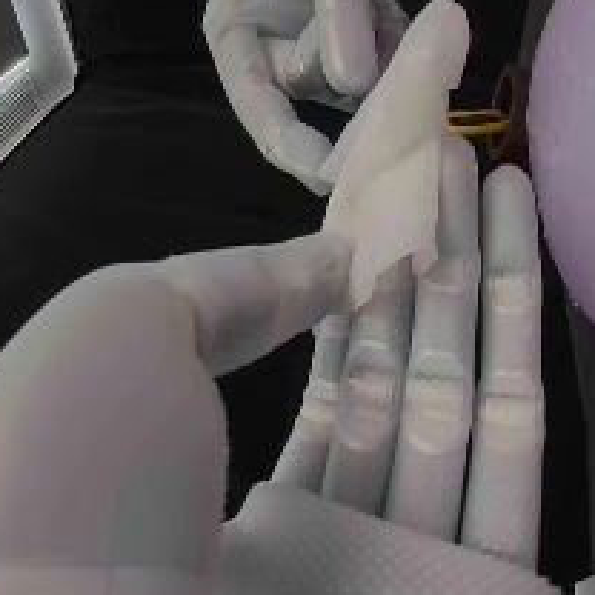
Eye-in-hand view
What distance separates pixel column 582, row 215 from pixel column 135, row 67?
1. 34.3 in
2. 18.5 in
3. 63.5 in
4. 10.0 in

3

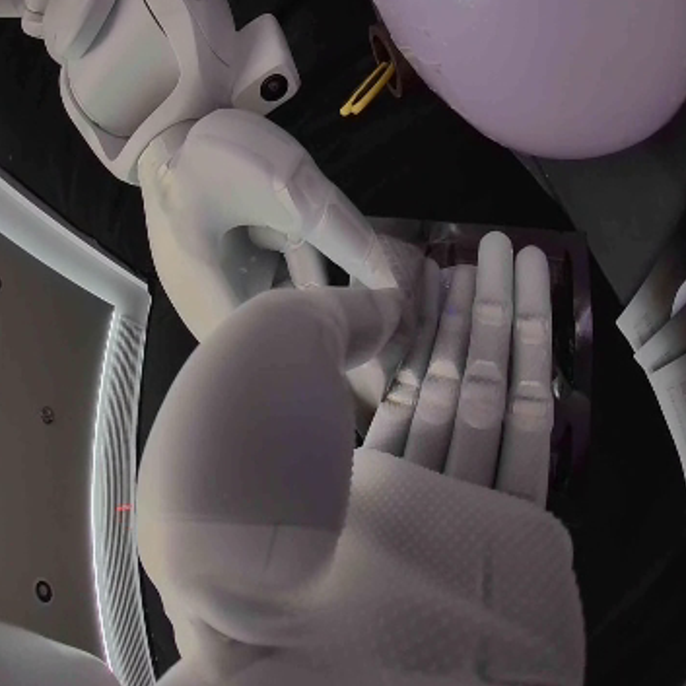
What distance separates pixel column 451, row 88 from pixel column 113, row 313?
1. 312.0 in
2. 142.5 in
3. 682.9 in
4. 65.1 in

4

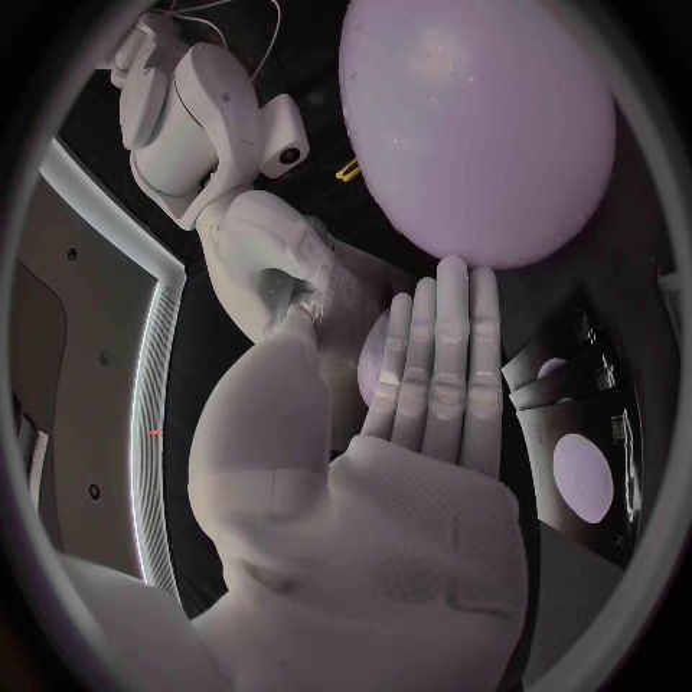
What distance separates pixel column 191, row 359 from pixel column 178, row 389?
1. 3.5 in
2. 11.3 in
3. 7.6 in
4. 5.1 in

3

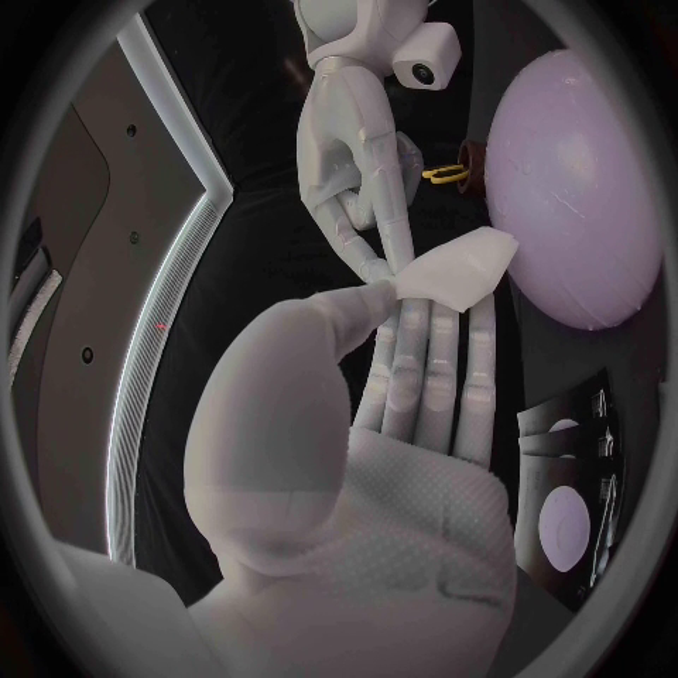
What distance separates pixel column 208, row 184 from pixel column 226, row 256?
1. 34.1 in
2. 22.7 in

2

